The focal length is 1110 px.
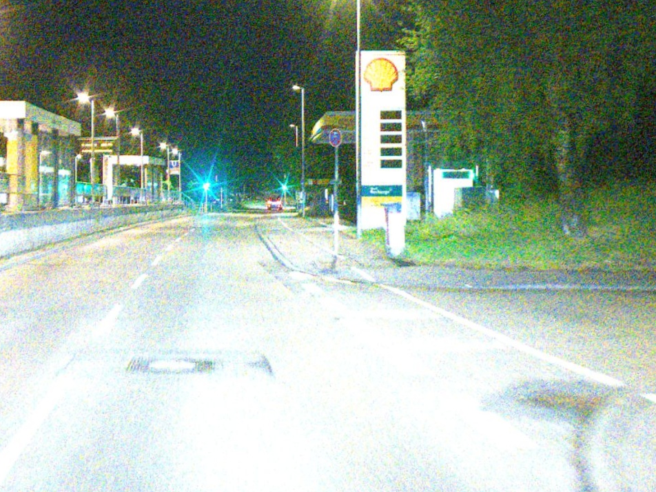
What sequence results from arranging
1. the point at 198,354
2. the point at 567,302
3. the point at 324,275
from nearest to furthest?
the point at 198,354, the point at 567,302, the point at 324,275

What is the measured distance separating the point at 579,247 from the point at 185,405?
1513 cm

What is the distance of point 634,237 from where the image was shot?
22.3m

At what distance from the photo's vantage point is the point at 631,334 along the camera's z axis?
12475mm

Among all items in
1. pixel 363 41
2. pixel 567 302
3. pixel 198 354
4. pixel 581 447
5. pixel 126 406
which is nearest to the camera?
pixel 581 447

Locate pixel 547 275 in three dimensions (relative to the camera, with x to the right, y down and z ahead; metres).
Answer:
(3.82, 0.48, 19.99)

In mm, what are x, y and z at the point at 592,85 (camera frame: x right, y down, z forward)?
(5510, -3206, 23757)

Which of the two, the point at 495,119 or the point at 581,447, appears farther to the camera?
the point at 495,119

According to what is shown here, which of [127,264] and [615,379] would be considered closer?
[615,379]

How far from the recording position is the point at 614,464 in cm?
629

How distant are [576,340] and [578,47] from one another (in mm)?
10568

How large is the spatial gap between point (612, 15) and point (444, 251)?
568cm

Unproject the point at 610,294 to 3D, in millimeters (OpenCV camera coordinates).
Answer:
(4208, 682, 17166)

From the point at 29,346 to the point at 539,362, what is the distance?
489cm

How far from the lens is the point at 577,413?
7.82 m

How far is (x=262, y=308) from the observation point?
49.4ft

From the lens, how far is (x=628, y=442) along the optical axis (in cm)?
677

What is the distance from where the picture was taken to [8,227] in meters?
25.0

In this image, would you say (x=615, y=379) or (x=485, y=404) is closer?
(x=485, y=404)

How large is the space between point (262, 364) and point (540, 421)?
3036 millimetres

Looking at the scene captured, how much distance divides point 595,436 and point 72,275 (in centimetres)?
1429

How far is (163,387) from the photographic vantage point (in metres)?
8.63

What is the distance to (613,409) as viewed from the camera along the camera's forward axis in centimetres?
775
